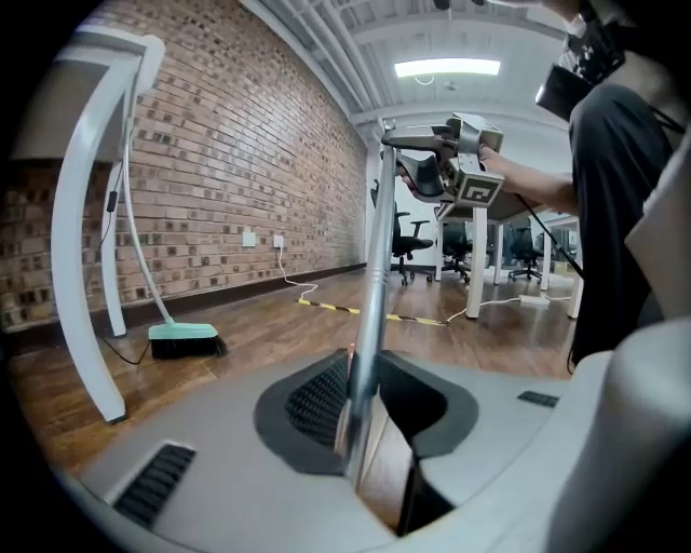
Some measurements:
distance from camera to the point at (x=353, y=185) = 2244 mm
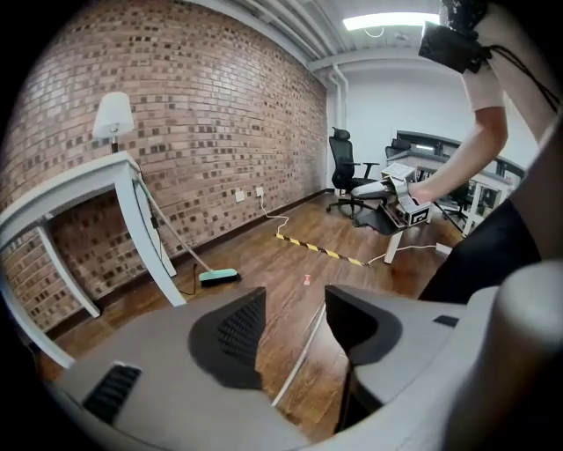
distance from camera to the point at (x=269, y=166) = 1390 mm
